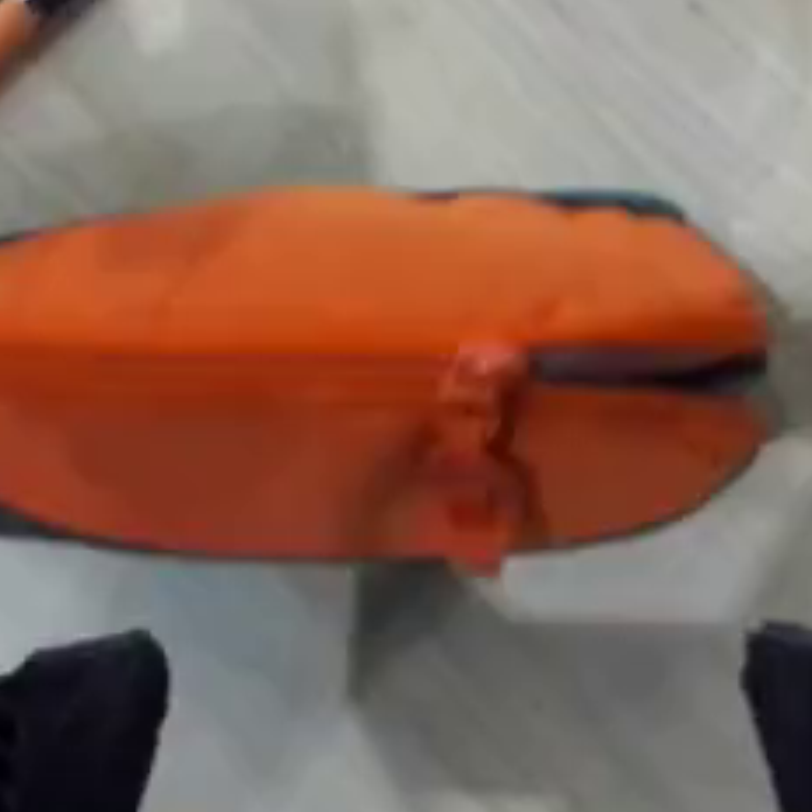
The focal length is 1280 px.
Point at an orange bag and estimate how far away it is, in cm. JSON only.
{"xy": [327, 376], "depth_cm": 23.3}
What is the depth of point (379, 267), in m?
0.240
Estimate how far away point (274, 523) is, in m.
0.283
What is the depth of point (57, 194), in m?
0.338
